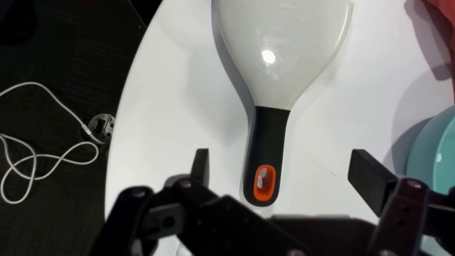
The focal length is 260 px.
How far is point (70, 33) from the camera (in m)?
0.988
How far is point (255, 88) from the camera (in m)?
0.267
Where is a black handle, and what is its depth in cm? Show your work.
Position in the image: (264, 155)
Endpoints: (257, 206), (271, 107)
Span in the image = sqrt((271 - 257)**2 + (206 - 107)**2) = 100 px
Actual span ~ 10.3 cm
Distance = focal length * actual span / span in the image = 260 * 10.3 / 100 = 26.8 cm
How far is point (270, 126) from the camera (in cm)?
26.6
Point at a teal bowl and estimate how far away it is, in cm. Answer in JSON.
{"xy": [430, 167], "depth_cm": 24.0}
